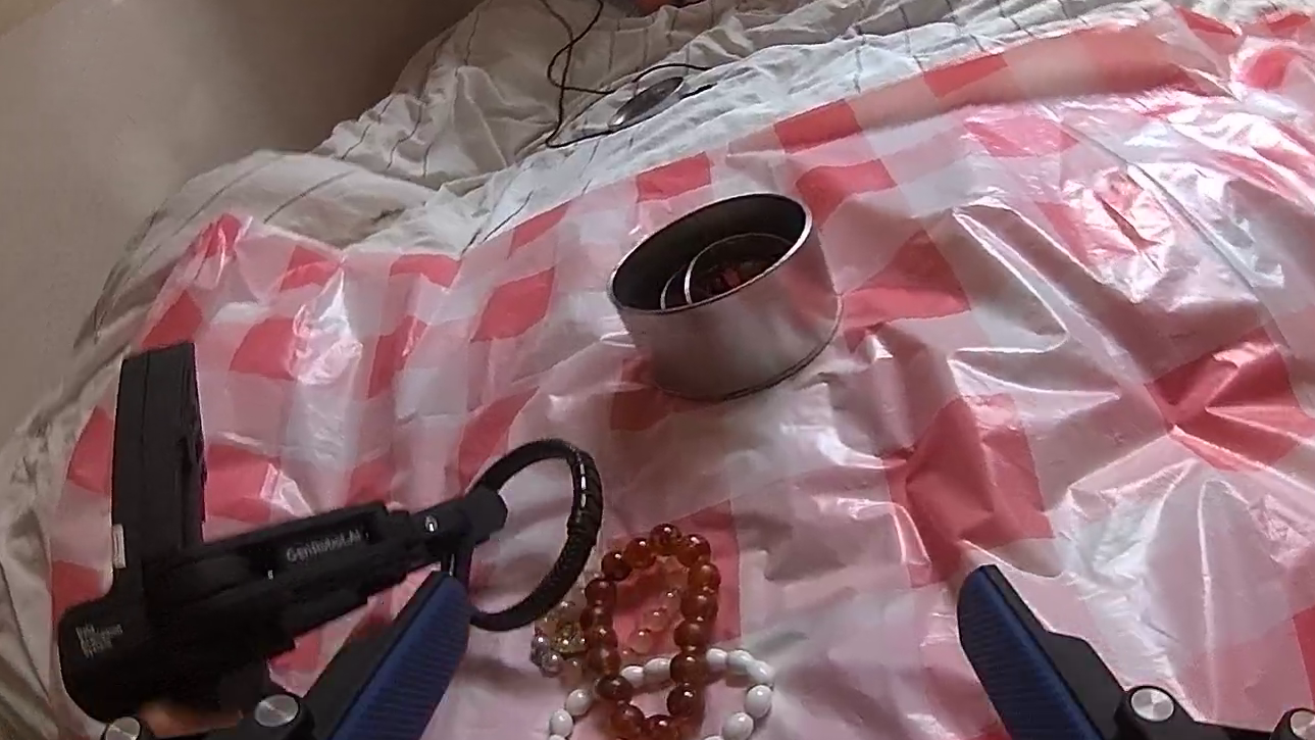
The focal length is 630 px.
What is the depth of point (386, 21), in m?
0.894
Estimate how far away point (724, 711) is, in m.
0.171
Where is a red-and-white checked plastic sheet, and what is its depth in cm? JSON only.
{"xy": [1177, 346], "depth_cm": 18.2}
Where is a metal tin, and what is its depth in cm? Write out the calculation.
Pixel: (736, 342)
Edges: (635, 346), (822, 253)
Span in pixels = sqrt((822 - 635)^2 + (346 - 253)^2) = 209 px
Real span ≈ 9.0 cm
Depth = focal length * real span / span in pixels = 630 * 9.0 / 209 = 27.1 cm
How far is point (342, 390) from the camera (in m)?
0.398
